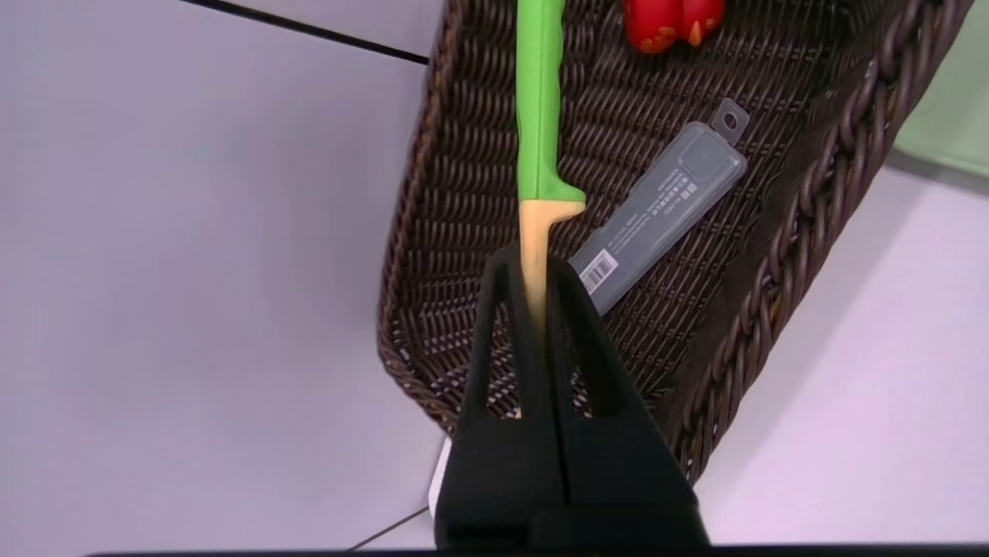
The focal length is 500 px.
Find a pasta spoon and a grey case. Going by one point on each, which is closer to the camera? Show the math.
Pasta spoon: at (538, 116), depth: about 10.8 cm
Grey case: at (661, 205), depth: about 25.9 cm
Depths: 10.8 < 25.9
Closer: pasta spoon
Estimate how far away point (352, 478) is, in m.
0.395
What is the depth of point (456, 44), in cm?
25.0
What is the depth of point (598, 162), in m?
0.306
